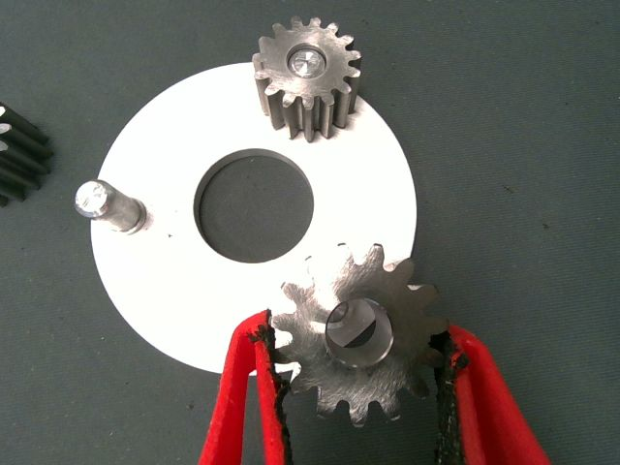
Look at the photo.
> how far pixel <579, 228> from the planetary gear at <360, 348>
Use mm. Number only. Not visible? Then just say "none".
131
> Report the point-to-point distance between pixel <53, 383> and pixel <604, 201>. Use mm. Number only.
240
